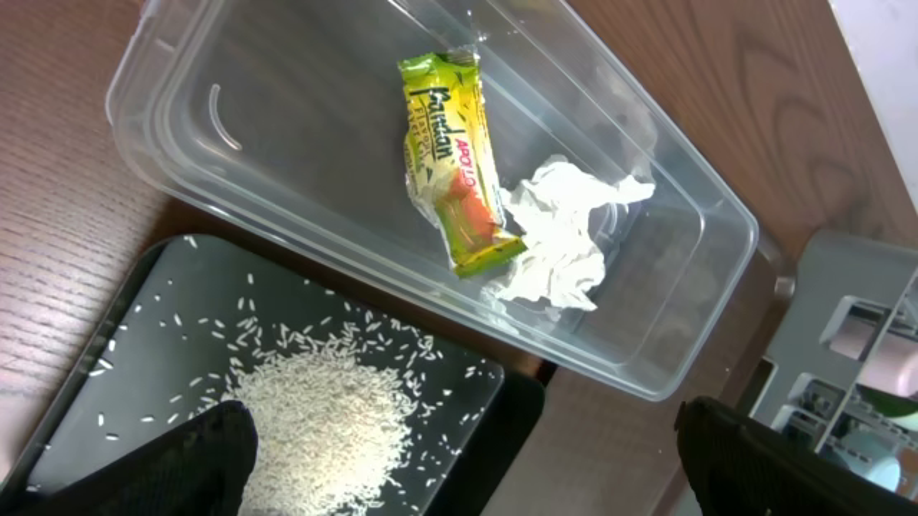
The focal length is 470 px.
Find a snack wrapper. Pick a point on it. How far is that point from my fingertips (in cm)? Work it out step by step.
Where the fingertips would meet: at (458, 423), depth ≈ 9.5 cm
Snack wrapper: at (448, 141), depth ≈ 25.8 cm
Ahead = object depth - fingertip depth = 25.8 - 9.5 = 16.3 cm
Right of the fingertips ≈ -0.7 cm
Down from the fingertips ≈ -9.9 cm
Straight-line distance = √(ahead² + right² + down²) = √(16.3² + (-0.7)² + (-9.9)²) = 19.1 cm
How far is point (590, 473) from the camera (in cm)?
46.0
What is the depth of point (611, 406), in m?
0.445
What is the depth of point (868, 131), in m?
0.544
